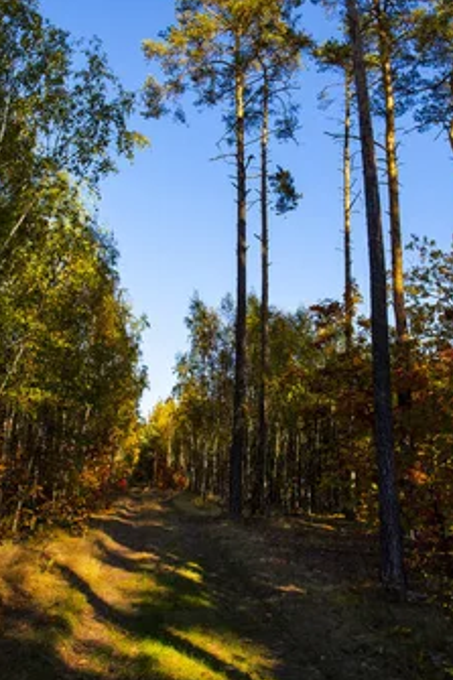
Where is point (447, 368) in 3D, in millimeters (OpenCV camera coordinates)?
(5257, 604, 13387)

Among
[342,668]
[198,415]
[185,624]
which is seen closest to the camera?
[342,668]

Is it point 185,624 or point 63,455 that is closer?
point 185,624

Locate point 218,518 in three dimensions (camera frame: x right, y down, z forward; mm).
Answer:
(-300, 7063, 24119)

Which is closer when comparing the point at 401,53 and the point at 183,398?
the point at 401,53

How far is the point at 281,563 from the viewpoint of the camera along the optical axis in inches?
588

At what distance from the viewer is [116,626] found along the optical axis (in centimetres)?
1092

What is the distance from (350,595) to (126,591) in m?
4.85

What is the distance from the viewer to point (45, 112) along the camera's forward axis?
12501 mm

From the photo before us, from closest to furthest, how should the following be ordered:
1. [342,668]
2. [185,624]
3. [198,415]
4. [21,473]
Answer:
1. [342,668]
2. [185,624]
3. [21,473]
4. [198,415]

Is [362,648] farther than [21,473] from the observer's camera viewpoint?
No

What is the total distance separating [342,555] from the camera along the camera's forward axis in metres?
16.4

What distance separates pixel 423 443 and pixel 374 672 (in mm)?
5770

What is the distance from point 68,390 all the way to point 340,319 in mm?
9780

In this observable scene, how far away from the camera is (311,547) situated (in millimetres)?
17691

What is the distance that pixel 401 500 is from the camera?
13149 millimetres

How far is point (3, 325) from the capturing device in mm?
13282

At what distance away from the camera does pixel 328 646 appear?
9.55 m

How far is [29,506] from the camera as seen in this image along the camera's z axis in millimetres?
23464

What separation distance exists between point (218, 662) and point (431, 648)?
10.4ft

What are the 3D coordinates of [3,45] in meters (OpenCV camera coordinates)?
(-5.09, -6.71, 12.00)

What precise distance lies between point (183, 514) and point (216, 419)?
13.0 metres

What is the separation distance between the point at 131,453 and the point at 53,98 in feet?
137
